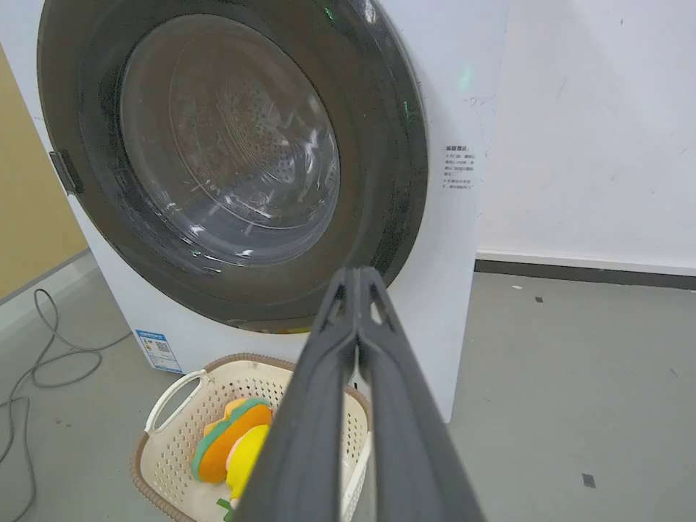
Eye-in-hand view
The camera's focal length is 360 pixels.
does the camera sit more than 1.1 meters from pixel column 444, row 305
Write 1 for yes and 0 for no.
0

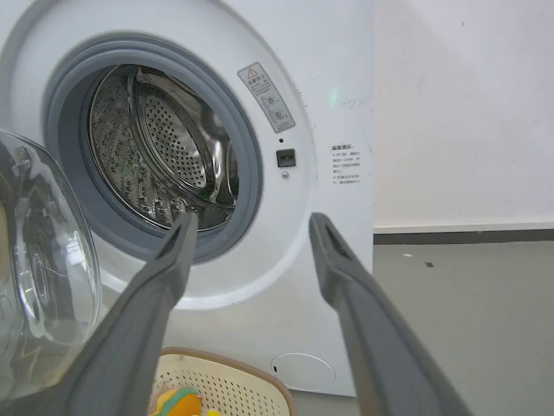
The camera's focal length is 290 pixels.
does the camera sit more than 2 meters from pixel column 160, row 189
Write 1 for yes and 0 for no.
0

